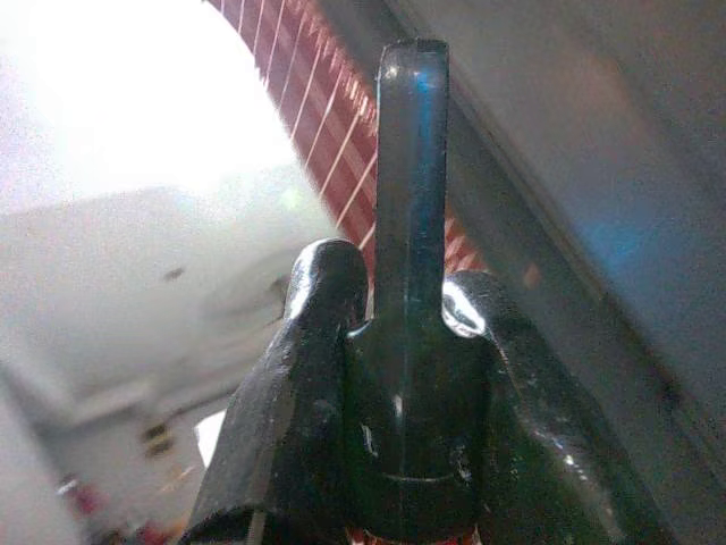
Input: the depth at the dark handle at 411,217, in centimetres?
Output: 6.6 cm
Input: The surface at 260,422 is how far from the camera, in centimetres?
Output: 5.6 cm
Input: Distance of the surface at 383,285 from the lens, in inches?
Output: 2.7 in
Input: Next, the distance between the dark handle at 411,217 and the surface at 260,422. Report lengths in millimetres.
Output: 34 mm
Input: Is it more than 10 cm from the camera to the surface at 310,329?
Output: no
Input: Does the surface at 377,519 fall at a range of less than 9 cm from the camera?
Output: yes
